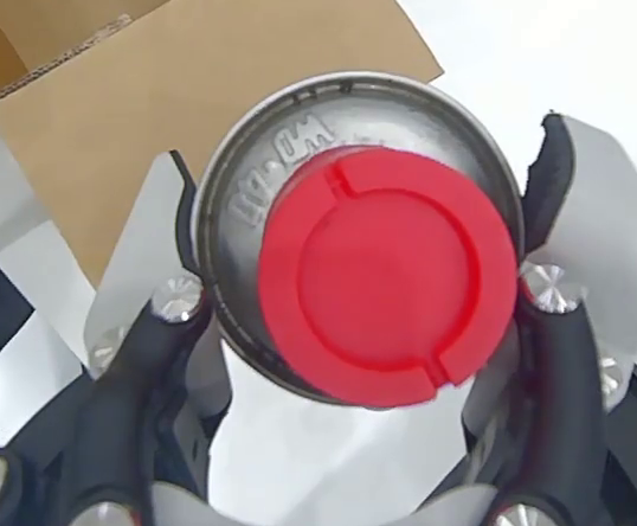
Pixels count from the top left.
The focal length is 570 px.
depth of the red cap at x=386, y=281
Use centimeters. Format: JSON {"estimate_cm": 7.4}
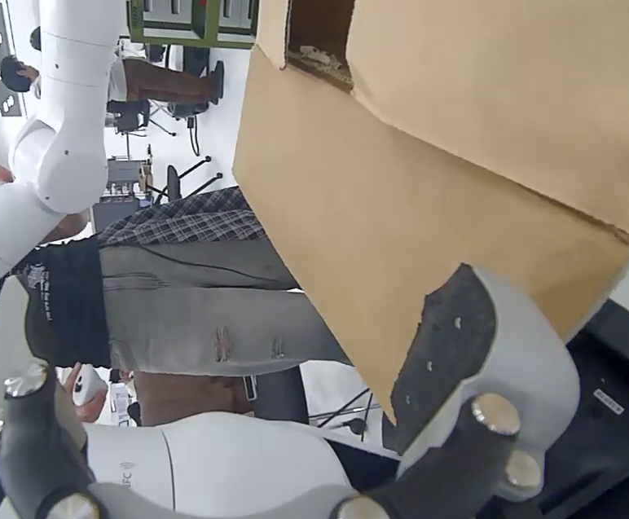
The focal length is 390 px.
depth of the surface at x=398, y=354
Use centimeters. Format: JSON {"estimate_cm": 20.2}
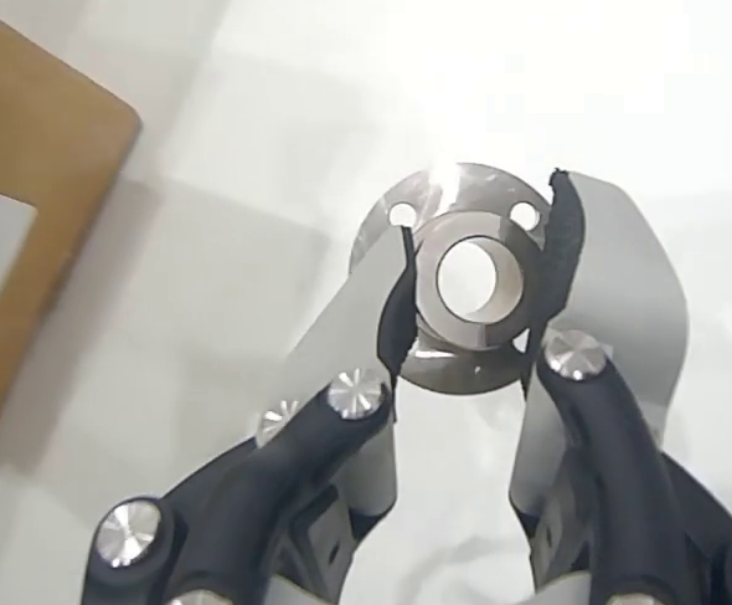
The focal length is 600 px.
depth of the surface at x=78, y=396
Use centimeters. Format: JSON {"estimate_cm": 30.4}
